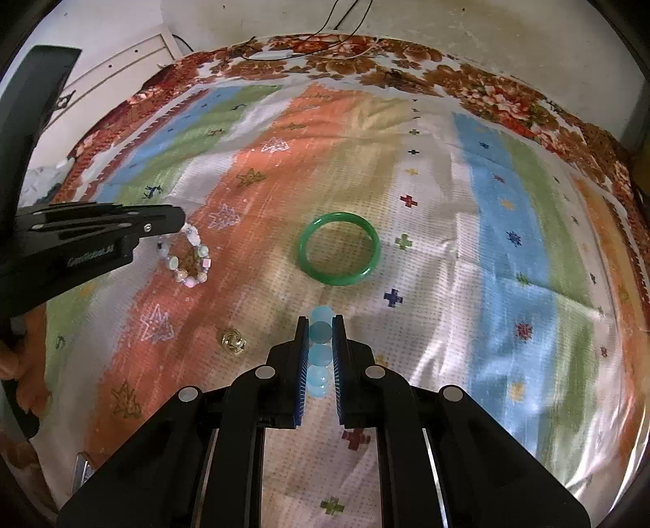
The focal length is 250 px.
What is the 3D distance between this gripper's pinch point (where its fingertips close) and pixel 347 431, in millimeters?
85

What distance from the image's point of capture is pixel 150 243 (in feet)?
0.773

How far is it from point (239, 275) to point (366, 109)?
0.368 meters

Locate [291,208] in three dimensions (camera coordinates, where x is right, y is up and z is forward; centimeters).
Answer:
(-3.5, 6.0, 25.7)

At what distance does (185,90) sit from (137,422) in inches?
31.52

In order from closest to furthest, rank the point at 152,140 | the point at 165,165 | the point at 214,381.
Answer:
1. the point at 214,381
2. the point at 165,165
3. the point at 152,140

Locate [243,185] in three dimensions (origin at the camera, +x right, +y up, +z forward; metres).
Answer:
(-0.097, 0.098, 0.281)

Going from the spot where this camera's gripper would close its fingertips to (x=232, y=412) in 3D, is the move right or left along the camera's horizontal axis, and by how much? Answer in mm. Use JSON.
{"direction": "left", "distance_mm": 27}

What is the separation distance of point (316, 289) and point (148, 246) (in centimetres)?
20.1

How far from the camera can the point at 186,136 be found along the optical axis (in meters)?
0.362

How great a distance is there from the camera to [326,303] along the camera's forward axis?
0.202 m

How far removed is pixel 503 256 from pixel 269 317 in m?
0.243

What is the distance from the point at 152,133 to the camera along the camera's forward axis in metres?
0.395

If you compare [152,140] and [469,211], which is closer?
[469,211]

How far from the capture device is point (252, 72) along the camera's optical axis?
0.542 metres

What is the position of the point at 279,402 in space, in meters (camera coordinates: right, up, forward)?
(-0.014, -0.042, 0.068)

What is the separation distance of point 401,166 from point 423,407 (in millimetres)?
292

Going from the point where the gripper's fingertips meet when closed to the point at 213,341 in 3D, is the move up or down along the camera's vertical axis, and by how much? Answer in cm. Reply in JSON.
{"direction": "down", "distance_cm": 2.5}

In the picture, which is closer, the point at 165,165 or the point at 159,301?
the point at 159,301

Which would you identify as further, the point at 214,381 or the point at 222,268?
the point at 222,268

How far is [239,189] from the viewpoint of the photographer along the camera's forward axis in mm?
278

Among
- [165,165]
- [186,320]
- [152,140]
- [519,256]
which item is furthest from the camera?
[152,140]

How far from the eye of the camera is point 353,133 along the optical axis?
341 mm

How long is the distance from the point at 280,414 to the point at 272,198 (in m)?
0.238

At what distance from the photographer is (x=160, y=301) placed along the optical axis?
200 mm

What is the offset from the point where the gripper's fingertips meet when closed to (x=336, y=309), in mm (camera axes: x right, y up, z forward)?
(9, 1, 70)

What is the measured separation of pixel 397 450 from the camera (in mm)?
46
